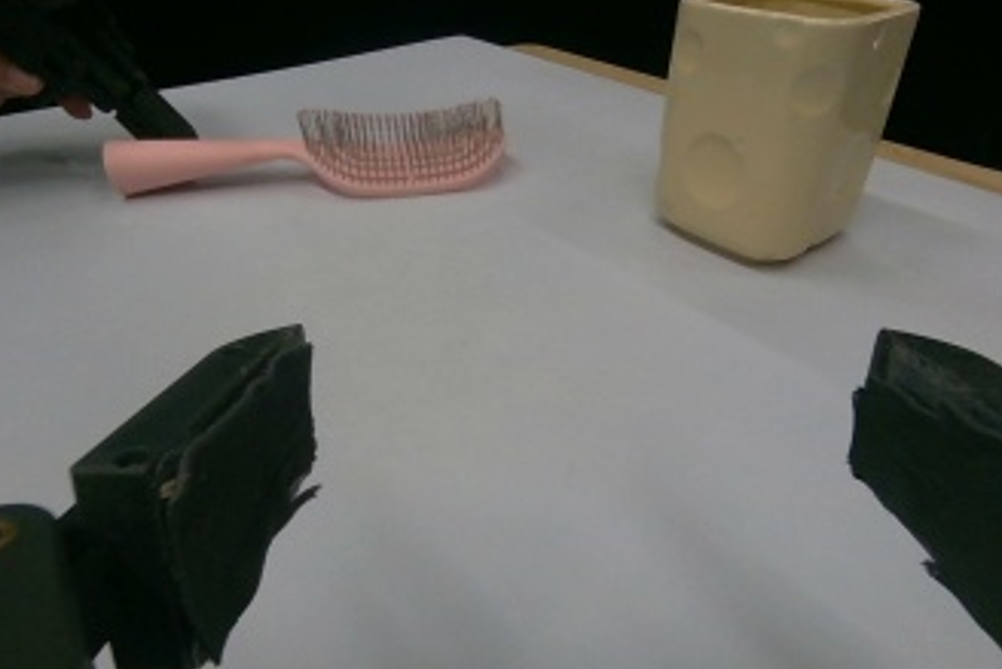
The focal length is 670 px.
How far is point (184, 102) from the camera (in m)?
0.52
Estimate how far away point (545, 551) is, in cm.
18.7
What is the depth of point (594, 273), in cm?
31.0
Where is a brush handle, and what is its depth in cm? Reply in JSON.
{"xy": [151, 166], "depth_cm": 36.7}
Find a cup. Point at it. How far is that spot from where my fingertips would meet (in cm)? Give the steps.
Where the fingertips would meet: at (567, 365), depth ≈ 11.2 cm
Cup: at (789, 56), depth ≈ 25.7 cm
Forward = object depth − fingertip depth = 25.7 − 11.2 = 14.5 cm
Right of the fingertips ≈ 9.8 cm
Down from the fingertips ≈ -11.1 cm
Total distance = √(forward² + right² + down²) = √(14.5² + 9.8² + (-11.1)²) = 20.7 cm
